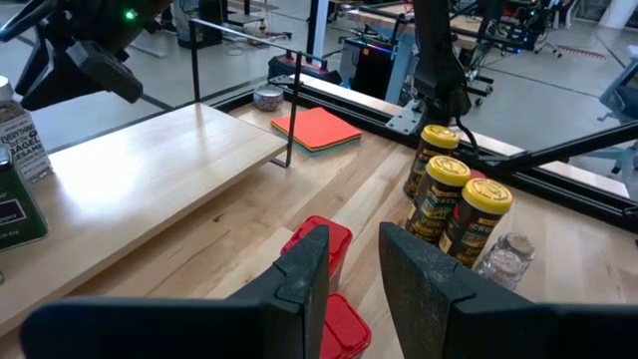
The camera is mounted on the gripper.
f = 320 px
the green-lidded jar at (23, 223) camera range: 11 inches
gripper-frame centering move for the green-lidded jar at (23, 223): left 11 inches, down 3 inches
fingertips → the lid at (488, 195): 11 inches
